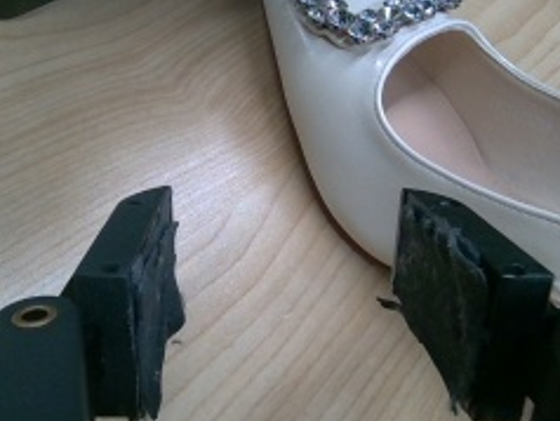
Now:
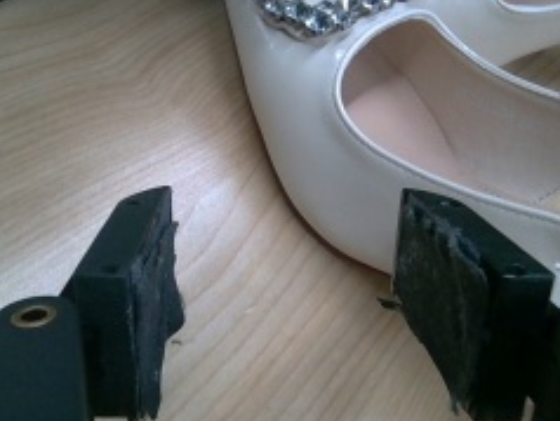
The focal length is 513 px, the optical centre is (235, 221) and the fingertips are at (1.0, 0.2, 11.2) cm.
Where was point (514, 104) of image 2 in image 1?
[551, 116]
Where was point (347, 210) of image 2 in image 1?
[383, 216]
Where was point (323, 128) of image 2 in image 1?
[363, 135]
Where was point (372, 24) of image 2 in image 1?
[414, 34]
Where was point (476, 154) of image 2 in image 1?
[510, 164]
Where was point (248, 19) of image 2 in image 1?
[288, 26]
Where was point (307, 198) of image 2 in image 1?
[342, 204]
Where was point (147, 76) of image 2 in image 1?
[184, 81]
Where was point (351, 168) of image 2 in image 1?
[390, 175]
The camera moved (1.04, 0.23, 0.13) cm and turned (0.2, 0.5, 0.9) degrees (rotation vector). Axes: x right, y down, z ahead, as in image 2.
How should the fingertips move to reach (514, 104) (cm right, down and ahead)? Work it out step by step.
In image 1: (551, 116)
Lens distortion: small
Without the rotation = (551, 116) rotated by (-0.2, -0.5, -0.9) degrees = (543, 114)
Shift in x = 543 − 514 = 29 px
Pixels from centre = 543 − 235 = 308 px
Depth = (focal length × move right − pixels from centre × move ahead) / shift = (513 × 1.04 − 308 × 0.13) / 29 = (533.52 − 40.04) / 29 = 493.48 / 29 = 17.0 cm
Right of the camera = (x − centre x) × depth / focal length = (514 − 235) × 17.0 / 513 = 9.2 cm
Down from the camera = (y − centre y) × depth / focal length = (104 − 221) × 17.0 / 513 = -3.9 cm
Offset = (right, down, depth) − fingertips = (9.2, -3.9, 17.0) − (1.0, 0.2, 11.2) = (8.2, -4.1, 5.8) cm
Between the fingers? no
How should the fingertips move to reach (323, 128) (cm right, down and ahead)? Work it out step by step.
In image 1: (363, 135)
Lens distortion: small
Without the rotation = (363, 135) rotated by (-0.2, -0.5, -0.9) degrees = (357, 135)
Shift in x = 357 − 323 = 34 px
Pixels from centre = 357 − 235 = 122 px
Depth = (focal length × move right − pixels from centre × move ahead) / shift = (513 × 1.04 − 122 × 0.13) / 34 = (533.52 − 15.86) / 34 = 517.66 / 34 = 15.2 cm
Right of the camera = (x − centre x) × depth / focal length = (323 − 235) × 15.2 / 513 = 2.6 cm
Down from the camera = (y − centre y) × depth / focal length = (128 − 221) × 15.2 / 513 = -2.8 cm
Offset = (right, down, depth) − fingertips = (2.6, -2.8, 15.2) − (1.0, 0.2, 11.2) = (1.6, -3.0, 4.0) cm
Between the fingers? no
